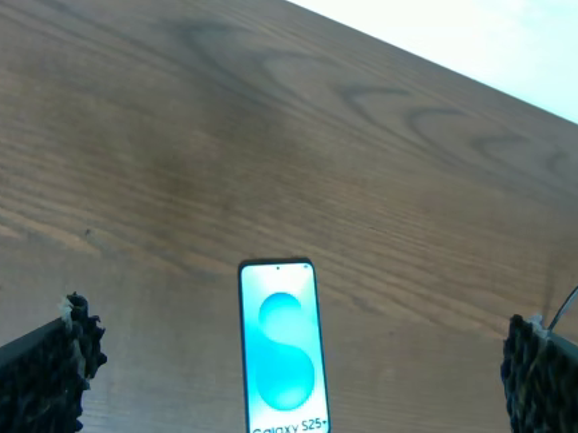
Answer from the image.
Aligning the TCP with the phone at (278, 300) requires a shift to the left.
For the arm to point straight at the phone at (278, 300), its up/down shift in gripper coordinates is 19.6cm down.
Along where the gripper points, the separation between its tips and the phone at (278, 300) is 24.9cm.
